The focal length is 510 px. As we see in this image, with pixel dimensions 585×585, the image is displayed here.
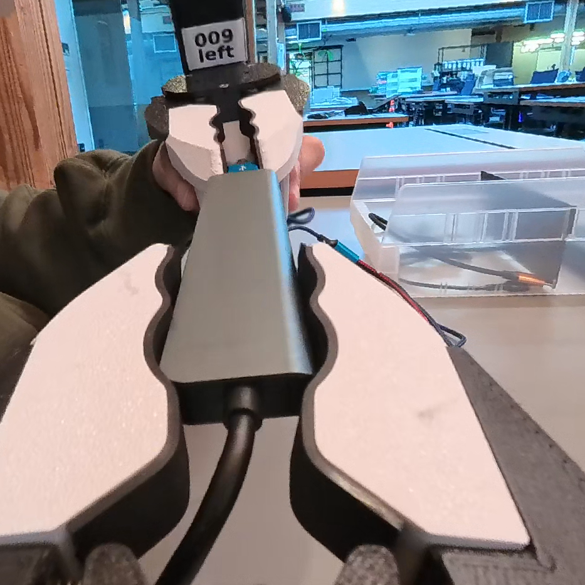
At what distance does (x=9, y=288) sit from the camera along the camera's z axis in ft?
1.220

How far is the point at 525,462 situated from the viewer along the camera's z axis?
0.251ft

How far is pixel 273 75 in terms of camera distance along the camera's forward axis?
11.53 inches

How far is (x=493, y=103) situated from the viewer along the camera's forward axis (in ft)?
15.395

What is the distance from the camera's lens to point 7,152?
861 millimetres

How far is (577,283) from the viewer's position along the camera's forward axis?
455mm

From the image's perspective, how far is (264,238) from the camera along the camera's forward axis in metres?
0.135
